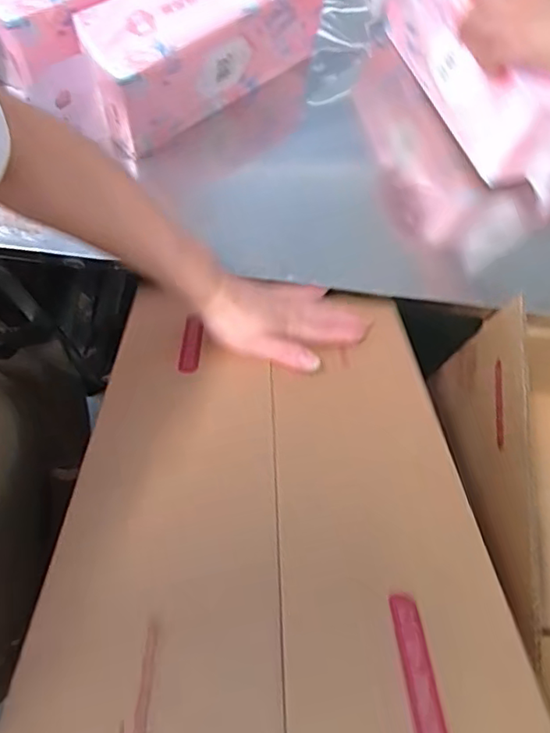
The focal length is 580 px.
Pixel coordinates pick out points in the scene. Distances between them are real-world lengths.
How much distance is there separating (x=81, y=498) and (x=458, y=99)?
0.529 m

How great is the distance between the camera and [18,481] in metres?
0.567

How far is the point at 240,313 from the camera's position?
472mm

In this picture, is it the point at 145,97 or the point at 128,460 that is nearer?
the point at 128,460

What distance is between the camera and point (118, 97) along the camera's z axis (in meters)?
0.499

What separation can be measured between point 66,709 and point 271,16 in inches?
22.20

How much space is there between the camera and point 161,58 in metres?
0.474

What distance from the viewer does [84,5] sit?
47.6 centimetres

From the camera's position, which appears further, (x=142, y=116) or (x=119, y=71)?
(x=142, y=116)

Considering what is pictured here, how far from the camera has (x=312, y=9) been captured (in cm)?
55.9

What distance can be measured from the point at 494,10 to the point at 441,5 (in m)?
0.063

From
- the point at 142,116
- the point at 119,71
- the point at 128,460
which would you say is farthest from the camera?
the point at 142,116

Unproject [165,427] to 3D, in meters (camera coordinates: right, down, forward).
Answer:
(-0.080, 0.041, 0.426)

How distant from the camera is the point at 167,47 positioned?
0.475m

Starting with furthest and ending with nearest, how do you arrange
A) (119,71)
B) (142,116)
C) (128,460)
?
(142,116) > (119,71) > (128,460)

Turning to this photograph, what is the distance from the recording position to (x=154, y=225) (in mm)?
410

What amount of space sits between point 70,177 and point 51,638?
0.880 feet

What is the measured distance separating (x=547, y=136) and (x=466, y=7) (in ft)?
0.473

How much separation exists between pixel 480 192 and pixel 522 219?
0.059 meters

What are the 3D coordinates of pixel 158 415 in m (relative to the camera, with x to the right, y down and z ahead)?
(-0.087, 0.034, 0.436)

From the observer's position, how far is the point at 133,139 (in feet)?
1.832

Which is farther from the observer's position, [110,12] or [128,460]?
[110,12]

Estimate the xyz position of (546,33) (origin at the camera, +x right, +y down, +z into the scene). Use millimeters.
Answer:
(230, -282, 468)
